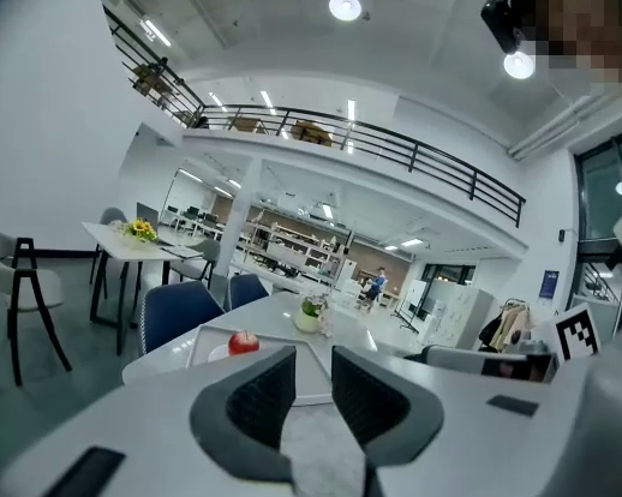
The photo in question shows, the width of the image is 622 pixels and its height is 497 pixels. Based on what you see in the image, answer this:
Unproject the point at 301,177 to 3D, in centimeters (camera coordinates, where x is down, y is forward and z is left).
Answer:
(-166.9, 410.2, 21.2)

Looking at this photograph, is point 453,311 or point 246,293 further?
point 453,311

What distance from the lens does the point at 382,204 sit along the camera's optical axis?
3.664 m

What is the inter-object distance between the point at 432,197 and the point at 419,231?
160.9 cm

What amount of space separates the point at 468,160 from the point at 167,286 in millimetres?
4627

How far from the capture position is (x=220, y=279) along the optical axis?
3141 mm

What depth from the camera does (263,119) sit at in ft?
11.506

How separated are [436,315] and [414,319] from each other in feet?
4.171

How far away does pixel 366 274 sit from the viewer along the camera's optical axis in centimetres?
640.1

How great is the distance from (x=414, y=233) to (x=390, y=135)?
251.8 centimetres

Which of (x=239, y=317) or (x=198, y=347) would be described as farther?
(x=239, y=317)

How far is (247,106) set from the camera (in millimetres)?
3487

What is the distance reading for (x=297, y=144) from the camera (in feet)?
9.638

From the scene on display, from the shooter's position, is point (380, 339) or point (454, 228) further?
point (380, 339)

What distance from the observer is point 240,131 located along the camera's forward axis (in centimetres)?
318.7

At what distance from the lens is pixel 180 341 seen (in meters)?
0.389

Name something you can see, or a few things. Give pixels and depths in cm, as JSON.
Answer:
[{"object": "tray", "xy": [314, 363], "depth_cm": 51.0}, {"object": "apple", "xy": [243, 343], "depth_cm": 40.0}]

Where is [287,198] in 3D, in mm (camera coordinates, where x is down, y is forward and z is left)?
(-842, 3004, 394)
